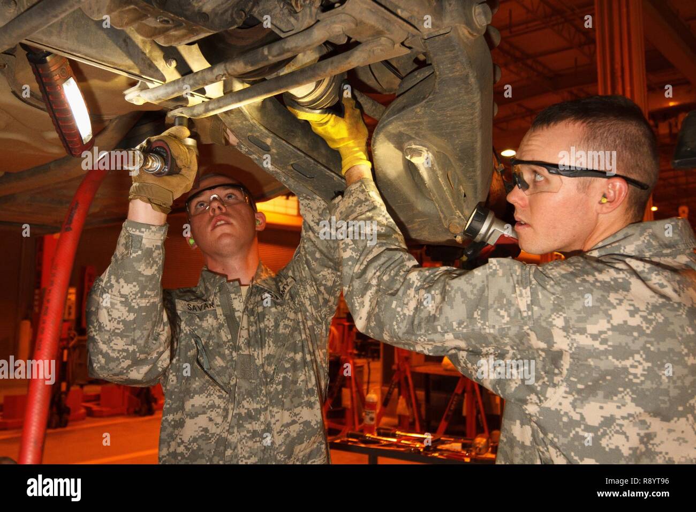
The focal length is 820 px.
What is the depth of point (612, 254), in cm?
157.0
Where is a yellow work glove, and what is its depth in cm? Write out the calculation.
Location: (166, 183)
Endpoints: (150, 205), (188, 129)
Span in pixels = √((188 - 150)² + (205 - 129)²) = 85 px
True span ≈ 19.6 cm
Depth = focal length · true span / span in pixels = 820 · 19.6 / 85 = 189.1 cm
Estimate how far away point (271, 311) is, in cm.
226.0
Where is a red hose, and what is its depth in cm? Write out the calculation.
Location: (55, 317)
Endpoints: (23, 463), (95, 164)
Span in pixels = √((95 - 23)² + (463 - 164)²) = 308 px
True span ≈ 67.6 cm
Depth = focal length · true span / span in pixels = 820 · 67.6 / 308 = 180.0 cm
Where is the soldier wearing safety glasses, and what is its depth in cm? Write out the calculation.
Location: (218, 324)
Endpoints: (157, 137), (271, 460)
Span in pixels = √((271 - 157)² + (460 - 137)²) = 343 px
True span ≈ 90.4 cm
Depth = focal length · true span / span in pixels = 820 · 90.4 / 343 = 216.1 cm
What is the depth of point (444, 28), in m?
1.551
